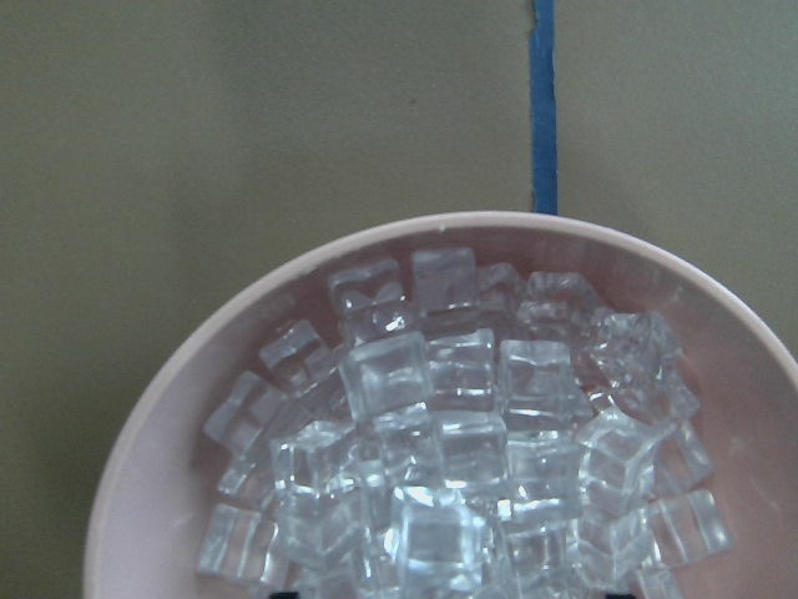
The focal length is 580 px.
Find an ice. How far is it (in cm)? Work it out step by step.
Location: (461, 358)
Edge pixels: (460, 335), (462, 409)
Size in the image = sqrt((462 - 460)^2 + (409 - 335)^2) = 74 px
Real size ≈ 2.3 cm
Depth = focal length * real size / size in the image = 580 * 2.3 / 74 = 18.0 cm
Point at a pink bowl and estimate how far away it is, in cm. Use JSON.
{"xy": [153, 502], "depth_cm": 16.6}
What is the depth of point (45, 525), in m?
0.24
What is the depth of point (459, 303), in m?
0.18
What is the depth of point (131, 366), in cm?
23.6
